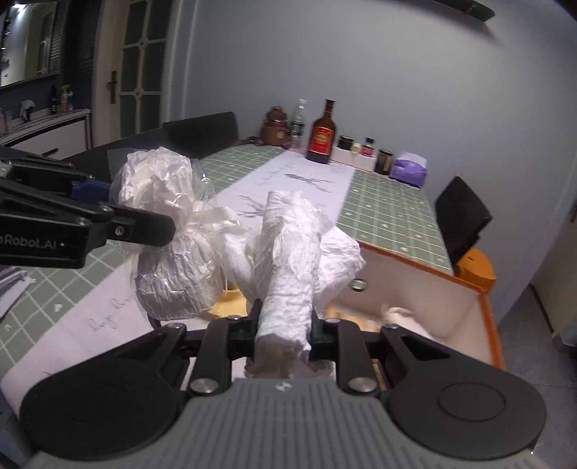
[request] how far away is the white roll seen at (289, 260) from the camera in this shot
I need it in inches. Digits only.
[reply] 4.7
[request] Estimate the extra distance from the camera to the surface at (343, 152) compared with the surface at (440, 233). I need it in inches. Digits only.
[reply] 14.3
[request] How much larger is the depth of the surface at (184, 128) than that of the surface at (96, 377) in inches? Digits only.
[reply] 29.6
[request] From the viewpoint of this shot, is the surface at (369, 136) under 90 inches away? Return a boolean.
[reply] True
[request] Identify the one closer to the camera: the surface at (121, 43) or the surface at (399, 206).
[reply] surface at (399, 206)
[request] How long would a straight line from the surface at (184, 128) to the white roll seen at (289, 260) be in inches? Digits only.
[reply] 33.6
